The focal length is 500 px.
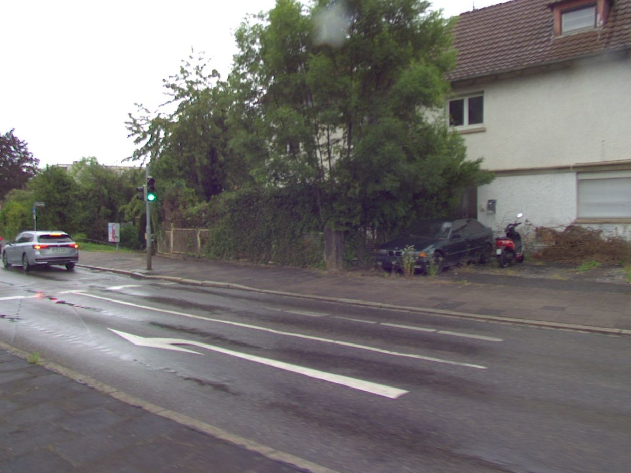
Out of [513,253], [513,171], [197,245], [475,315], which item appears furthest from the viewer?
[197,245]

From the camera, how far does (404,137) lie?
12.7 meters

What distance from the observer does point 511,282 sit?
12.0 meters

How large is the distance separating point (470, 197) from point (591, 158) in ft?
12.2

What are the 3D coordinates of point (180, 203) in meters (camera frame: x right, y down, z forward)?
(-5.83, -1.39, 21.34)

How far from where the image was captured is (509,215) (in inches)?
684

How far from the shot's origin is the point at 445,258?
495 inches

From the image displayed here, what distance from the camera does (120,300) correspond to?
10.8 metres

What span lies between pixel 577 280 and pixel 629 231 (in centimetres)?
488

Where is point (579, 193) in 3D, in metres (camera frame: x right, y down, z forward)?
(7.92, -1.27, 16.32)

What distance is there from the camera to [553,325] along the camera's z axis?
8.46 m

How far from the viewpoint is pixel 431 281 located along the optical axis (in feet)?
41.4

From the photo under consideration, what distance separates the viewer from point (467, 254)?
14067 millimetres

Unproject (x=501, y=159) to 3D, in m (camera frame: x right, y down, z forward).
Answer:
(6.08, -2.48, 17.44)

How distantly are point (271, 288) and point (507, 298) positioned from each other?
17.1 feet

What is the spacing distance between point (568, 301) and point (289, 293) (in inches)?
219

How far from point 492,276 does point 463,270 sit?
133 centimetres

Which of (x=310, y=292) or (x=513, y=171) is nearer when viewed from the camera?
(x=310, y=292)

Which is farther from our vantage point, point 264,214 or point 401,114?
point 264,214

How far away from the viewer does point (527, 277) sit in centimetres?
1243

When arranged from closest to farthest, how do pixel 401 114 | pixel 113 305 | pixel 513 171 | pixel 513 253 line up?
pixel 113 305, pixel 401 114, pixel 513 253, pixel 513 171

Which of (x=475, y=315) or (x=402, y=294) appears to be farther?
(x=402, y=294)

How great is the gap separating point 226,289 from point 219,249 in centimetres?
603
